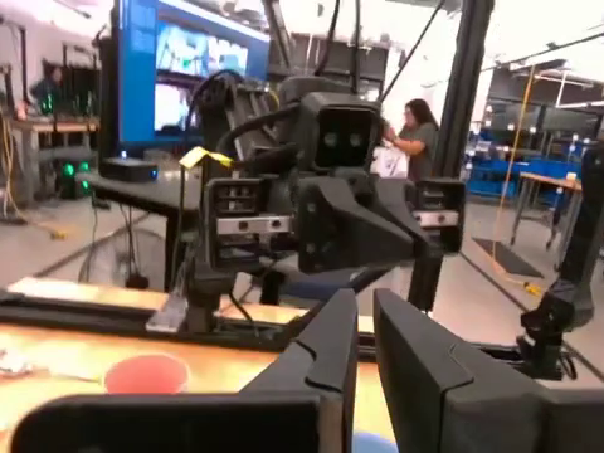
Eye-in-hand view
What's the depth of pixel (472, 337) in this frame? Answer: 2.59 m
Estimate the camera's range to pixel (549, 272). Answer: 4.08 m
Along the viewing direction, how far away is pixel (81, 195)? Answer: 4.89 m
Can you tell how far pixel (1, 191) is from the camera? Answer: 4.14 m
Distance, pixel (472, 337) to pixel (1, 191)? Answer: 4.49 m
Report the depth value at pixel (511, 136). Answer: 5.33 m
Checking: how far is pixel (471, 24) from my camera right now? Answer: 0.59 m
